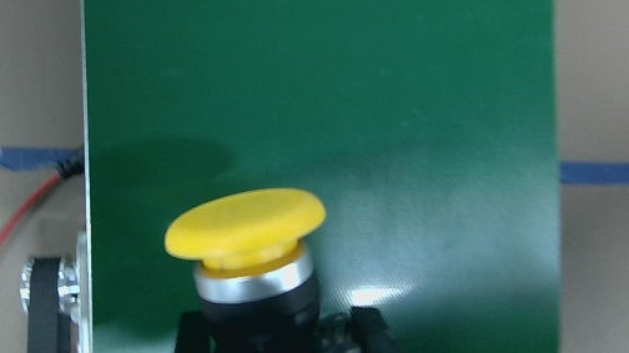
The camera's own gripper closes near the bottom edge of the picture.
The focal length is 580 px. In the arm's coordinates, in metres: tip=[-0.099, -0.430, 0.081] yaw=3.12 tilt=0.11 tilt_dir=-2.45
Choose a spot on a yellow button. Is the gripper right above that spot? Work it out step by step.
Yellow button: at (245, 230)
Where the gripper would land: (277, 345)
Gap right in the image ≈ -0.011 m
Gap up in the image ≈ 0.037 m
Image right, in the arm's axes = (cos(yaw), sin(yaw)) = (cos(3.12), sin(3.12)) = (-1.000, 0.022)
Image up, in the arm's axes = (-sin(yaw), cos(yaw)) = (-0.022, -1.000)
Move = gap right × image right + gap up × image up = -0.011 × (-1.000, 0.022) + 0.037 × (-0.022, -1.000) = (0.010, -0.037) m
Target = tip + move = (-0.099, -0.430) + (0.010, -0.037) = (-0.089, -0.467) m
Length of the move = √(0.010² + (-0.037)²) = 0.038 m
Lined up (within 0.02 m)? 0.038 ≥ 0.02, so no
